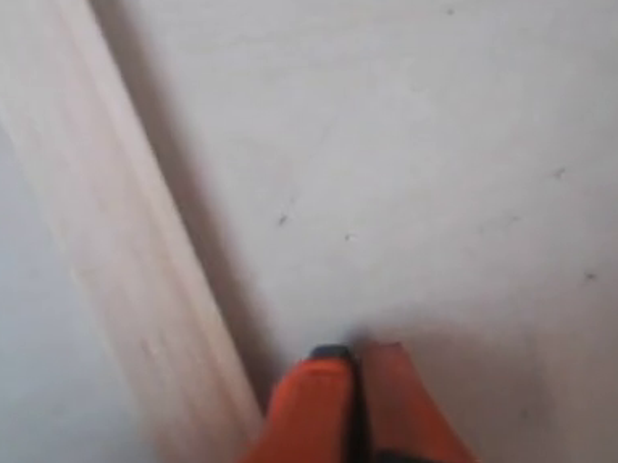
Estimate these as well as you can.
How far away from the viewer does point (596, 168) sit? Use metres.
0.133
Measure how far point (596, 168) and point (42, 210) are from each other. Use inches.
3.5
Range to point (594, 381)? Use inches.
5.3
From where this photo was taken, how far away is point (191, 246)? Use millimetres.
123
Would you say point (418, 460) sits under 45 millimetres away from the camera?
no
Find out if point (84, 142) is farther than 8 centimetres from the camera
yes
